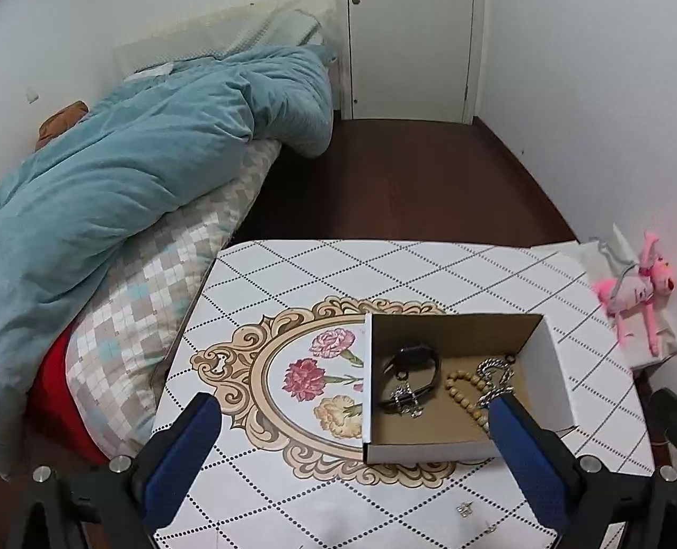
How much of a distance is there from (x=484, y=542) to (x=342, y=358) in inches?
9.27

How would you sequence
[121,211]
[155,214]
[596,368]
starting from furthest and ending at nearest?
[155,214] → [121,211] → [596,368]

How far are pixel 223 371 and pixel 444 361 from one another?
0.776 ft

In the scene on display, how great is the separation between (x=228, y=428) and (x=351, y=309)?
0.192m

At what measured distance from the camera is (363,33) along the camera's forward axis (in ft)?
5.386

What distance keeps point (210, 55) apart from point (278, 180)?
44.09 inches

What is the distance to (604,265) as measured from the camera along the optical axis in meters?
0.716

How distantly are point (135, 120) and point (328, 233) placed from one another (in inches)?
31.46

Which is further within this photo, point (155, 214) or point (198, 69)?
point (198, 69)

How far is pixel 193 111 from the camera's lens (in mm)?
490

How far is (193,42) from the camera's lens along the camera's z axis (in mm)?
1549

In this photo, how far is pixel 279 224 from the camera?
4.123 feet

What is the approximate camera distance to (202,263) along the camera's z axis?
18.20 inches

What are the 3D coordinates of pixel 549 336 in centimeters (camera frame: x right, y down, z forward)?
(19.7, 5.5, 25.4)

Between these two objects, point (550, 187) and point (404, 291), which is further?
point (550, 187)

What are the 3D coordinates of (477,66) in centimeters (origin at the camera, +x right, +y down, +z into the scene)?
(90.3, -142.8, 171.8)

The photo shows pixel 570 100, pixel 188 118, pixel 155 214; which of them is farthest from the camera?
pixel 570 100

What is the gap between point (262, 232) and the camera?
1232mm

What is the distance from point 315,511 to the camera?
0.223 m

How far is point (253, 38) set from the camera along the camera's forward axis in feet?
5.124

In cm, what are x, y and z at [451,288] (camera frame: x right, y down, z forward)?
(14.2, 1.7, 39.2)

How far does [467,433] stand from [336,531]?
0.151m
